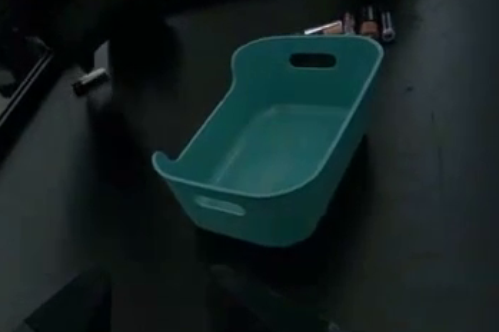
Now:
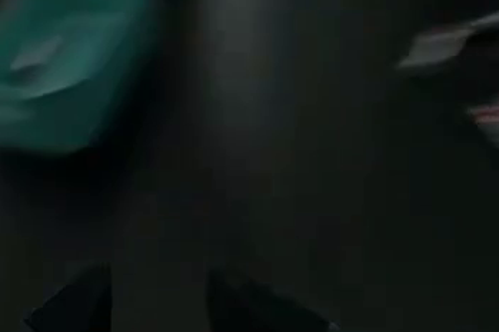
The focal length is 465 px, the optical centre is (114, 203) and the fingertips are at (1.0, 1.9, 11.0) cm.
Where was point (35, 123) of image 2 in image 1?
[258, 218]
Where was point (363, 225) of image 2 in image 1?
out of view
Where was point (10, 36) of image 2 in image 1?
[228, 127]
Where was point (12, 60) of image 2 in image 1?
[228, 150]
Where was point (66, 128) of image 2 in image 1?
[289, 224]
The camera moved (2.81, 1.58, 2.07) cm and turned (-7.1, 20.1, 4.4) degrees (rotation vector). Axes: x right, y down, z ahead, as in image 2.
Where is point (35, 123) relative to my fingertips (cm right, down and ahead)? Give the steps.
In image 1: (258, 218)
Lens distortion: small
Corrected for the turn = (258, 218) rotated by (7.1, -20.1, -4.4) degrees = (89, 156)
Shift in x = 89 - 35 = 54 px
Pixels from centre = 89 - 114 = -25 px
Depth = (focal length * move right - pixels from centre * move ahead) / shift = (465 * 2.81 - (-25) * 2.07) / 54 = (1306.65 - (-51.75)) / 54 = 1358.4 / 54 = 25.2 cm
Right of the camera = (x - centre x) * depth / focal length = (35 - 114) * 25.2 / 465 = -4.3 cm
Down from the camera = (y - centre y) * depth / focal length = (123 - 203) * 25.2 / 465 = -4.3 cm
From the fingertips = (right, down, depth) - fingertips = (-4.3, -4.3, 25.2) - (1.0, 1.9, 11.0) = (-5.3, -6.2, 14.2) cm
Is that point where the fingertips would close? no
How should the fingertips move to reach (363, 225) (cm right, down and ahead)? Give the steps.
In image 1: out of view, so can't triangulate
Depth ≈ 22.4 cm
Right of the camera = (x - centre x) * depth / focal length = (363 - 114) * 22.4 / 465 = 12.0 cm
Down from the camera = (y - centre y) * depth / focal length = (225 - 203) * 22.4 / 465 = 1.1 cm
From the fingertips = (right, down, depth) - fingertips = (12.0, 1.1, 22.4) - (1.0, 1.9, 11.0) = (11.0, -0.8, 11.4) cm
Is that point where the fingertips would close? no
